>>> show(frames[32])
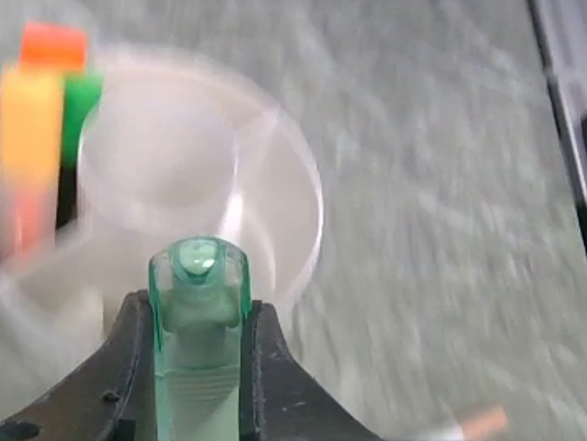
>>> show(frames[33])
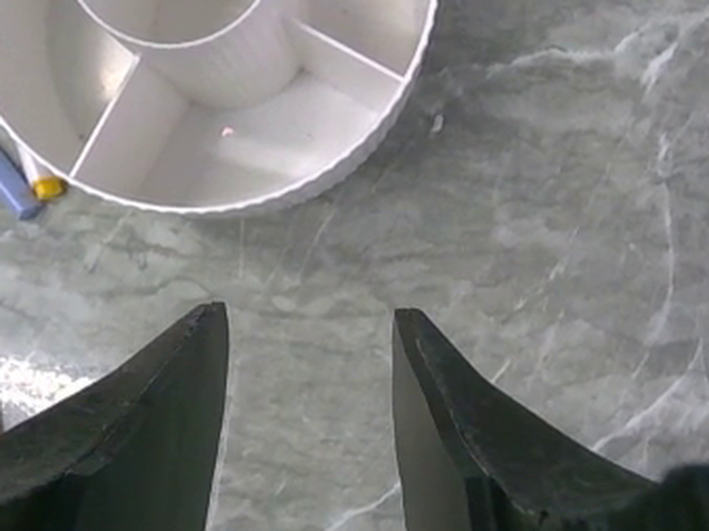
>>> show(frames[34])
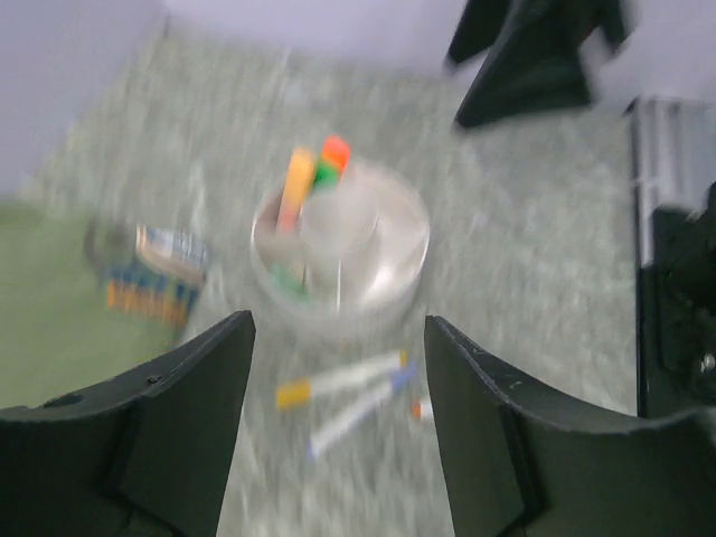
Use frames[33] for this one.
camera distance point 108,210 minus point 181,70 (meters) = 0.099
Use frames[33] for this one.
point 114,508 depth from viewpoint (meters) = 0.079
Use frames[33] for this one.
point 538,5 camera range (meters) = 0.333
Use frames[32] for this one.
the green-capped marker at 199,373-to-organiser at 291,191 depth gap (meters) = 0.176
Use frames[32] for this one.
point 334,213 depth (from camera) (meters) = 0.410
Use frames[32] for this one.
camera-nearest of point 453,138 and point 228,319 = point 228,319
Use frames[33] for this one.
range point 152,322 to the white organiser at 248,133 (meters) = 0.090
